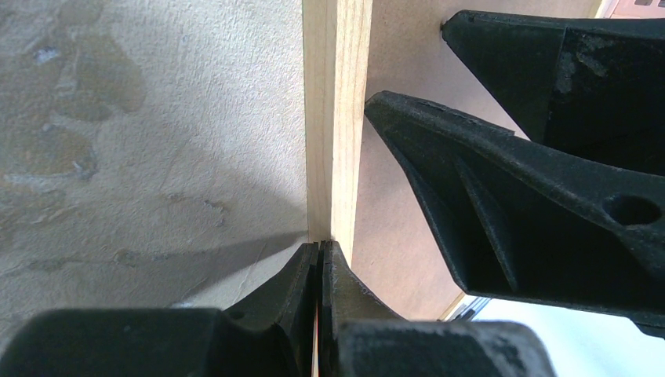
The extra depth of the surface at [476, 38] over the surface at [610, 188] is 2.5 inches.
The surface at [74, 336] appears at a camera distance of 1.2 inches.
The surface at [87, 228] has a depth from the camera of 3.4 inches.
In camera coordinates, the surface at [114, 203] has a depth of 3.5 inches.
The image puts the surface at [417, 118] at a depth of 4.1 inches.
